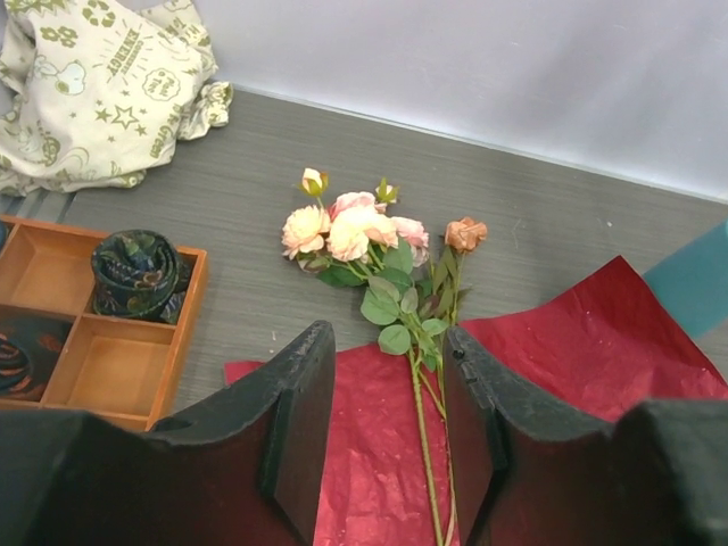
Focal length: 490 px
is pixel column 469, row 51 behind pixel column 640, row 166 depth-wise
Yes or no?
Answer:
No.
Guess how far pixel column 702, row 50 is from the lens.
Answer:
62.8 cm.
What distance is pixel column 610, row 393 from the camera at?
Answer:
53.6 cm.
What's the z-distance of pixel column 322, row 295 from the camera?
Answer:
56.2 cm.
For this photo, is pixel column 598, row 294 or pixel column 527, row 140 closer to the camera?
Answer:
Pixel column 598, row 294.
